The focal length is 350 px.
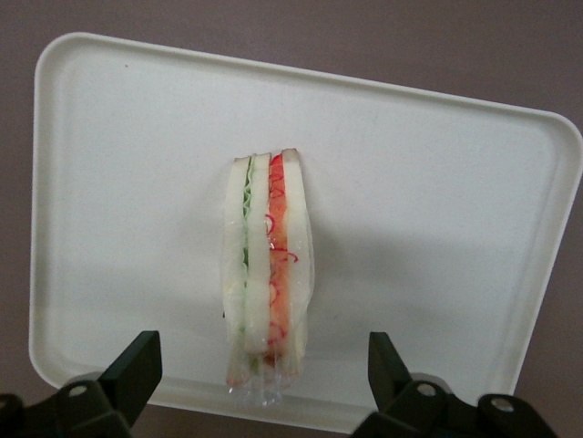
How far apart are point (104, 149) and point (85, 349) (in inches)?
6.38

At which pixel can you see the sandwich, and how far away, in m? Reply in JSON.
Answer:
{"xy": [267, 274], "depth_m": 0.193}

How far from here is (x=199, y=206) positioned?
0.262 metres

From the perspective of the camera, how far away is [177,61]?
0.244 metres

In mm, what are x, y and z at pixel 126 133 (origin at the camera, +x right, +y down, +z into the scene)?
(-121, -65, 253)

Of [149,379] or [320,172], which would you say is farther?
[320,172]

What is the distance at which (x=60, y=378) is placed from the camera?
284 mm

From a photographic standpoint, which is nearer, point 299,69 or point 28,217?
point 299,69

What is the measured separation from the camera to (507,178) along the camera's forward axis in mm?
254

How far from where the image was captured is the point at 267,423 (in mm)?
295

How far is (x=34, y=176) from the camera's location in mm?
251

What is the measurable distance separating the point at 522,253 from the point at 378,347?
0.194 m

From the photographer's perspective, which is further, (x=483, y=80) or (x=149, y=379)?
(x=483, y=80)

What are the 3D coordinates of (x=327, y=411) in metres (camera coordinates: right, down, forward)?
(0.028, 0.154, 0.290)

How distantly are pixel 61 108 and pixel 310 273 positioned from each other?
0.696 feet

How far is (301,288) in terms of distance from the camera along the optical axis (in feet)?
0.623

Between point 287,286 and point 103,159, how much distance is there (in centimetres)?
17.2

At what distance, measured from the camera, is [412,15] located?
0.236m
